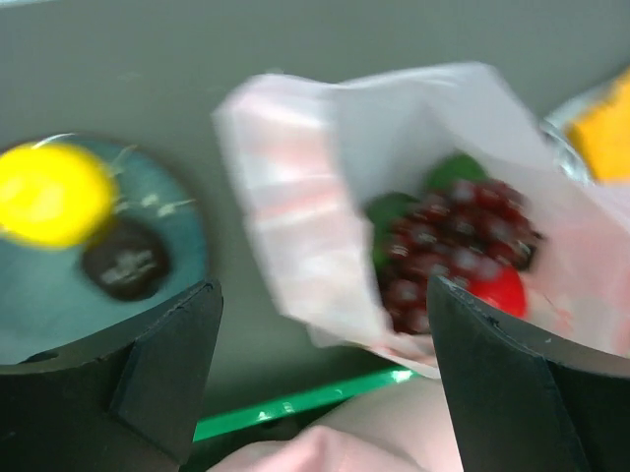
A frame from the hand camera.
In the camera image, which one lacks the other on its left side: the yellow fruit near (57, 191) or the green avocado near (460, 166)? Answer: The yellow fruit.
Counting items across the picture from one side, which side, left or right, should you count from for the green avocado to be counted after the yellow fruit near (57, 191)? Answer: Left.
